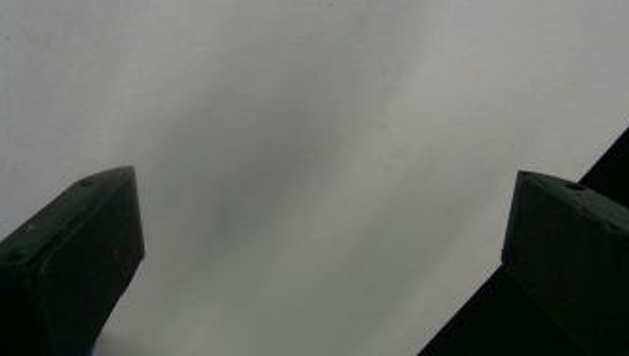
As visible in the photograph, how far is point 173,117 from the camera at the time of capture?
13.7 centimetres

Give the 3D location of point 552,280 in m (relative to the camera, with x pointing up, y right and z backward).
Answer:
(-0.020, 0.047, -0.086)

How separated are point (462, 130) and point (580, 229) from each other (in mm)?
106

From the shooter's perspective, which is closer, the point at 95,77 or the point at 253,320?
the point at 95,77

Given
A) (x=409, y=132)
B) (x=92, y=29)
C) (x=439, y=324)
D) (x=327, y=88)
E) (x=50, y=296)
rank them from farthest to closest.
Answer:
(x=439, y=324)
(x=409, y=132)
(x=327, y=88)
(x=92, y=29)
(x=50, y=296)

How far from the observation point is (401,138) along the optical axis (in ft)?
0.56

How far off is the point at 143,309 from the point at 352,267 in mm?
94

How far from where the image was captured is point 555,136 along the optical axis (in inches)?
7.83

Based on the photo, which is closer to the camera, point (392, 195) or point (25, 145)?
point (25, 145)

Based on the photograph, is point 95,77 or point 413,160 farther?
point 413,160

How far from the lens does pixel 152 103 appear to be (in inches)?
5.25

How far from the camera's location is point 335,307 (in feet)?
0.67

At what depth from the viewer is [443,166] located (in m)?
0.18

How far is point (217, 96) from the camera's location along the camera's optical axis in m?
0.14

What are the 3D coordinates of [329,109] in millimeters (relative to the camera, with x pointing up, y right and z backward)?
(25, 5, -153)

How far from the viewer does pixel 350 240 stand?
0.19m

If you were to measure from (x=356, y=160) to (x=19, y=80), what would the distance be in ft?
0.40

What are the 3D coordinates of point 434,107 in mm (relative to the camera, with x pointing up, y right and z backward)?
(28, 48, -169)

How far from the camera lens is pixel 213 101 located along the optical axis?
139 mm

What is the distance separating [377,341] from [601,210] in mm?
171

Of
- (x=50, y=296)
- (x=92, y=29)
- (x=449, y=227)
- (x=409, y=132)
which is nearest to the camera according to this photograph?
(x=50, y=296)

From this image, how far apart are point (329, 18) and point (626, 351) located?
4.45 inches

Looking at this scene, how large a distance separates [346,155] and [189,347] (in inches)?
4.47
